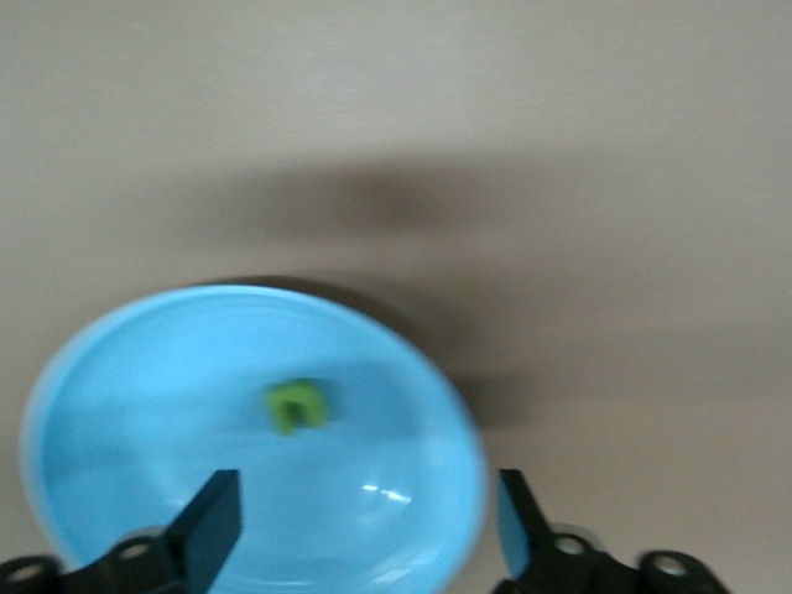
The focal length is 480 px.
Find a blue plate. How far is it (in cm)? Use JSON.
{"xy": [149, 408], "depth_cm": 21.7}
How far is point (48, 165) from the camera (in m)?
0.190
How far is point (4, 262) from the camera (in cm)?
20.3
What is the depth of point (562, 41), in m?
0.177
